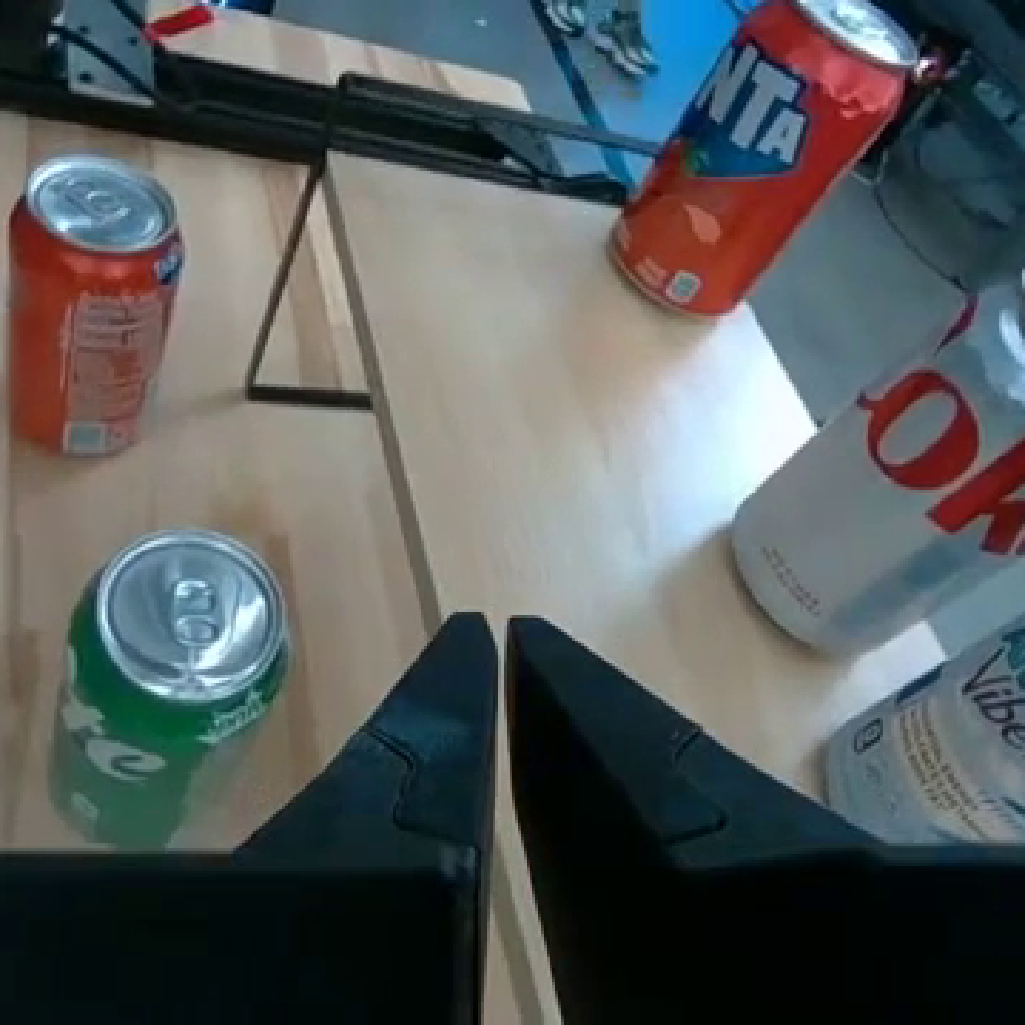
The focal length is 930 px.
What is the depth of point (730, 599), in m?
0.307
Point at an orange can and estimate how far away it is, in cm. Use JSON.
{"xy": [95, 300], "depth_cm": 34.4}
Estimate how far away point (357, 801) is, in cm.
6.4
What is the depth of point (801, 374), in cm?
231.6
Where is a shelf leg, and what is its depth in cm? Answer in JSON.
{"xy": [308, 397], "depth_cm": 49.3}
